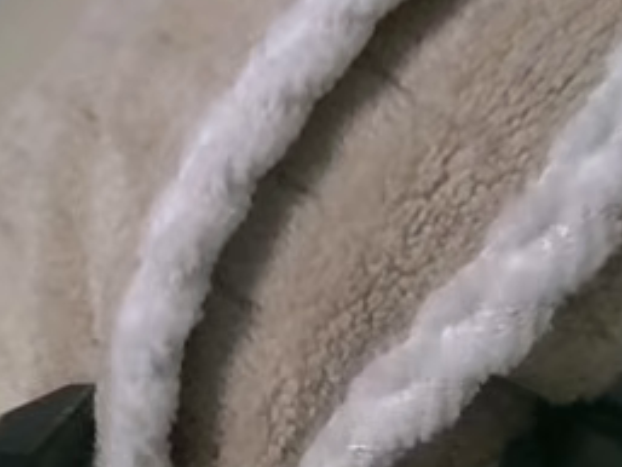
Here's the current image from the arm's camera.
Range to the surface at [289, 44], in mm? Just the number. 102
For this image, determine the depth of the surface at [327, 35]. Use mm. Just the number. 101
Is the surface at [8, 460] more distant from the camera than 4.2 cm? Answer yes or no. yes
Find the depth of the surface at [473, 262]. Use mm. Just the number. 102
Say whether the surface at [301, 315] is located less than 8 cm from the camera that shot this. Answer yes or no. no
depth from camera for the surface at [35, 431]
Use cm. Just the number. 10.3
